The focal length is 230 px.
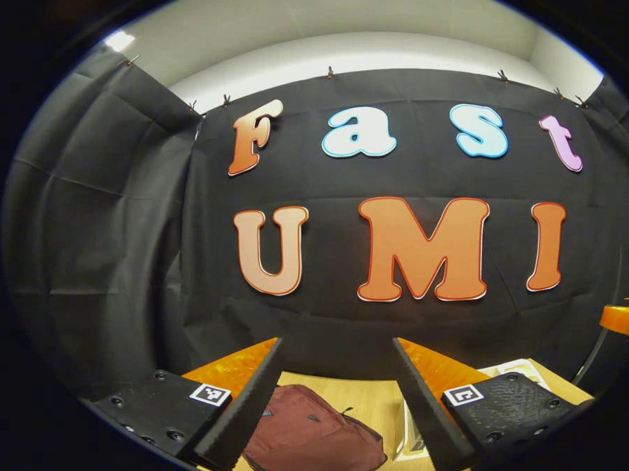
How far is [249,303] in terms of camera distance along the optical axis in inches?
28.39

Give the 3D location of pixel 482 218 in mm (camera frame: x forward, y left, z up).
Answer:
(461, -431, 51)

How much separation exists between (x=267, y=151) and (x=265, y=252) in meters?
0.380

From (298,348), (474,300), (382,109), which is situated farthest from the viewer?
(298,348)

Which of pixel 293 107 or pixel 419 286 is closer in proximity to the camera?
pixel 419 286

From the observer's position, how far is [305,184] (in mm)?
648

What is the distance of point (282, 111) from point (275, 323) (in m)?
0.840

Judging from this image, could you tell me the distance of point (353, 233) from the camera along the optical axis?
1.968 feet

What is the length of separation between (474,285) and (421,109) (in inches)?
24.06

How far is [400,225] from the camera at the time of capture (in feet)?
1.816

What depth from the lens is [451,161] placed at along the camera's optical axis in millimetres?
495

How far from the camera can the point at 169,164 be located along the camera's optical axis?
0.744 meters

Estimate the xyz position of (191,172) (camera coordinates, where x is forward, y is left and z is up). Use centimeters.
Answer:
(80.6, 51.9, 29.7)

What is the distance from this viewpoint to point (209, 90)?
0.862 metres

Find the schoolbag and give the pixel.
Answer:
(310, 437)

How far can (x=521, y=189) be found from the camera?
403 millimetres

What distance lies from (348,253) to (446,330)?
40.6cm

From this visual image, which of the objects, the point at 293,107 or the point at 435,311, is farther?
the point at 293,107
